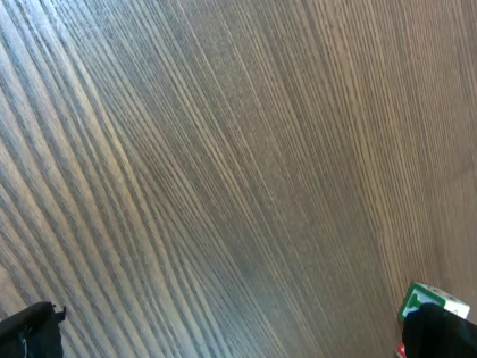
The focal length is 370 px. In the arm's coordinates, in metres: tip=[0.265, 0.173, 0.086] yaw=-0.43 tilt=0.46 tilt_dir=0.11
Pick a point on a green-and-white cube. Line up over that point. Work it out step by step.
Green-and-white cube: pixel (423, 293)
Going straight down, the gripper lands at: (160, 216)
Error right in the picture ≈ 0.186 m
Error up in the picture ≈ -0.077 m
Picture right, in the arm's axes = (cos(yaw), sin(yaw)) = (cos(-0.43), sin(-0.43)) = (0.909, -0.417)
Picture up, in the arm's axes = (-sin(yaw), cos(yaw)) = (0.417, 0.909)
Move = error right × picture right + error up × picture up = 0.186 × (0.909, -0.417) + (-0.077) × (0.417, 0.909) = (0.137, -0.148) m
Target = tip + move = (0.265, 0.173) + (0.137, -0.148) = (0.402, 0.025) m
Length of the move = √(0.137² + (-0.148)²) = 0.202 m
Lined up already (within 0.02 m)? 0.202 ≥ 0.02, so no
